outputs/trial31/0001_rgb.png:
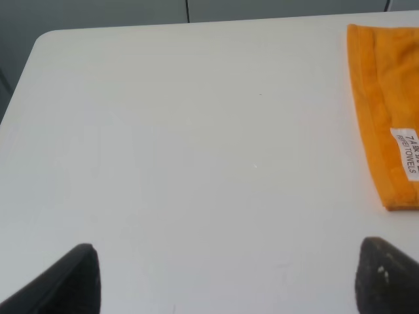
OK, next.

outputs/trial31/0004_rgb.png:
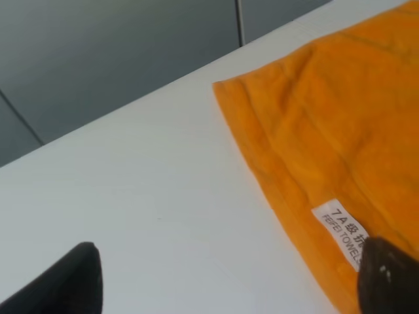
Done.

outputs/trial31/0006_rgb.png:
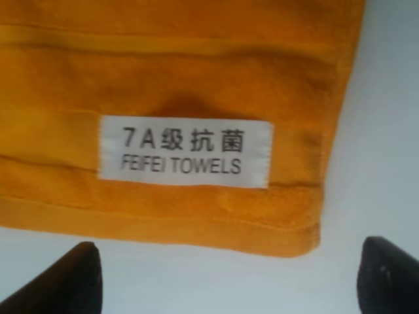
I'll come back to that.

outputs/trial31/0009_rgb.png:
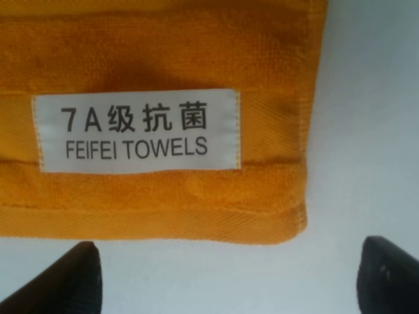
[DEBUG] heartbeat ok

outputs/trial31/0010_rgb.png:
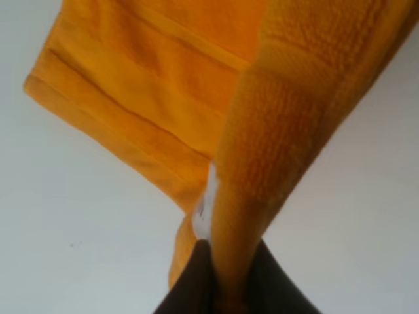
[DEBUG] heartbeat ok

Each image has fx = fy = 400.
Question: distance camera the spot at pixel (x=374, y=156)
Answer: 234 mm

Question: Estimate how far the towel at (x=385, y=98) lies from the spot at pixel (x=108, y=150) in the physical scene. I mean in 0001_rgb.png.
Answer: 358 mm

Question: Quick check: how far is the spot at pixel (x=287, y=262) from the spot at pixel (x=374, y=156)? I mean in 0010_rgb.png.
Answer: 85 mm

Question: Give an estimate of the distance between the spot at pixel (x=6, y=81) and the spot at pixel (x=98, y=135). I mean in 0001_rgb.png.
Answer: 503 mm

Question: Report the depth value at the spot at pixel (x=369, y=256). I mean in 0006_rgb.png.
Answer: 114 mm

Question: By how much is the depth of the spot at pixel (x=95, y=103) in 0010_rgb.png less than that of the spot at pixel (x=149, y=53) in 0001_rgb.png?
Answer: 333 mm

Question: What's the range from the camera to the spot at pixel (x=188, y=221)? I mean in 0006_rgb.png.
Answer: 187 mm

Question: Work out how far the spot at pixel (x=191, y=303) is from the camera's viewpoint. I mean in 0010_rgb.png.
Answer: 86 mm

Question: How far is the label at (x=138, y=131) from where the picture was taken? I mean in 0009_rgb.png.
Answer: 148 mm

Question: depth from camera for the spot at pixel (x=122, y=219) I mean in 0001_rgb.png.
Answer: 427 mm

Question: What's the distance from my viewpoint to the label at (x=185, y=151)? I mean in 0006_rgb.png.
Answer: 176 mm

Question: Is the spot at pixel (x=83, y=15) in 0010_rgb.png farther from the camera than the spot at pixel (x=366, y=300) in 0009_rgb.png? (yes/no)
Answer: Yes

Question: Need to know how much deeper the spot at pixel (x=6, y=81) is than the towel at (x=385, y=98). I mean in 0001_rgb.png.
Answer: 360 mm

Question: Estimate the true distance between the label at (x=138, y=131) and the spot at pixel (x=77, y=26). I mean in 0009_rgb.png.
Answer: 45 mm

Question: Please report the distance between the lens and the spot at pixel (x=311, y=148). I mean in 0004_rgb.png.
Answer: 439 mm

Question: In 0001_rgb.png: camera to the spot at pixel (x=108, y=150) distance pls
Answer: 487 mm

